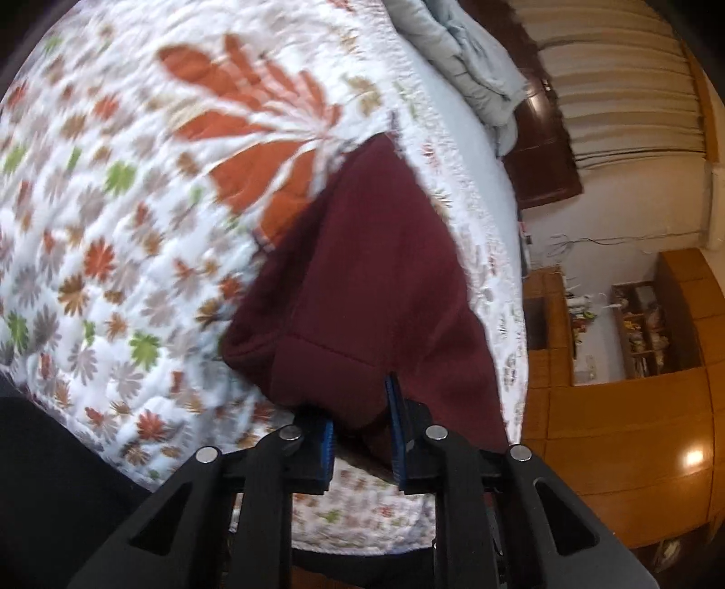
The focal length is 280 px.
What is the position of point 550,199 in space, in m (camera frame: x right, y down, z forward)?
(1.381, -0.804, 1.583)

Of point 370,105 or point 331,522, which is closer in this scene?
point 331,522

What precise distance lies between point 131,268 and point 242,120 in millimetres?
90

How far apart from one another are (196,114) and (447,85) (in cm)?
101.4

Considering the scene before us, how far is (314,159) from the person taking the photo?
14.8cm

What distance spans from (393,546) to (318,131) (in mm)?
383

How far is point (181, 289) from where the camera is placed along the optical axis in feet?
0.294

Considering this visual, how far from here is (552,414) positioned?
4.548 ft

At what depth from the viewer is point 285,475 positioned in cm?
6.2

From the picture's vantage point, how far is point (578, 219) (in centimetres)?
167.5

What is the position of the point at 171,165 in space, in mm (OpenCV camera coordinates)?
(-76, -58, 81)

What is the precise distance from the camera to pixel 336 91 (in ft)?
0.595

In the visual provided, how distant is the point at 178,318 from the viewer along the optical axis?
8.9 centimetres

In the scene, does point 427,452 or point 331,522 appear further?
point 331,522

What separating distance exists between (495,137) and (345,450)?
5.085 feet

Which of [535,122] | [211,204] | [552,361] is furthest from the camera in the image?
[552,361]

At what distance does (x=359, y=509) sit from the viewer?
0.171 meters
